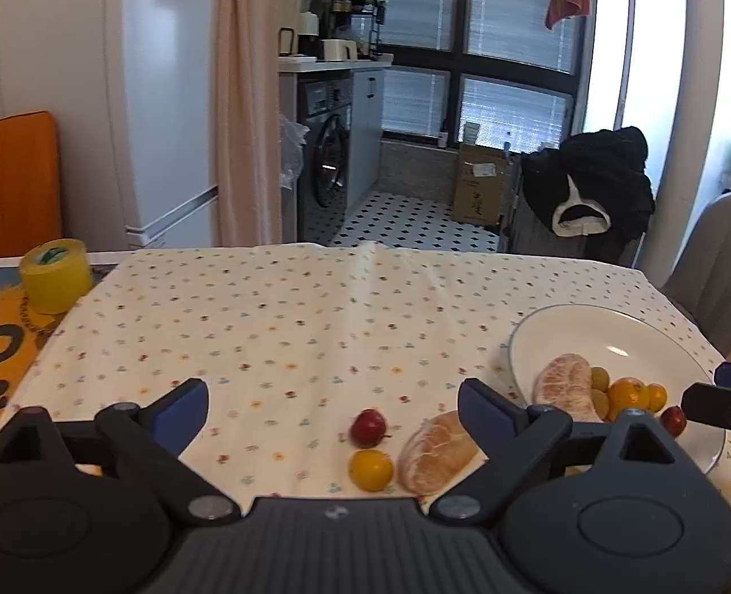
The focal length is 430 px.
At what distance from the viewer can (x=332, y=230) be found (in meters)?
2.128

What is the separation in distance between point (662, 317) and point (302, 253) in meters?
0.453

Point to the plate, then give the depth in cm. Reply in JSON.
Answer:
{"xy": [623, 327], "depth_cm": 35.3}

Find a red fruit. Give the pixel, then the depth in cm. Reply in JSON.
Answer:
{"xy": [673, 419], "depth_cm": 26.5}

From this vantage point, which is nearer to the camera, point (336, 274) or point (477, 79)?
point (336, 274)

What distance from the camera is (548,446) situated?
79 mm

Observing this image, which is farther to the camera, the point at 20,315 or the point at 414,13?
the point at 414,13

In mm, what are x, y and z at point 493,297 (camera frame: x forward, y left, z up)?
(442, -137, -1)

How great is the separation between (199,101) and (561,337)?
0.984m

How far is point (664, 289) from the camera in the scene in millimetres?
1114

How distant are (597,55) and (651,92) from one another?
0.849 meters

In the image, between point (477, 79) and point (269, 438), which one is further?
point (477, 79)

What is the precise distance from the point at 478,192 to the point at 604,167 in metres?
1.397

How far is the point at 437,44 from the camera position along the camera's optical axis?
7.808 feet

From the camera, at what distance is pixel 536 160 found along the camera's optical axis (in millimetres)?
1153

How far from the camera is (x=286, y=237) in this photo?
166.1cm

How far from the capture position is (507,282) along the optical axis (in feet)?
1.553

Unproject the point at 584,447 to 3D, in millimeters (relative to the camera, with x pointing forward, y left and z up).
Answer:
(86, -52, -35)

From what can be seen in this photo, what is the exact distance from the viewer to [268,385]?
308mm
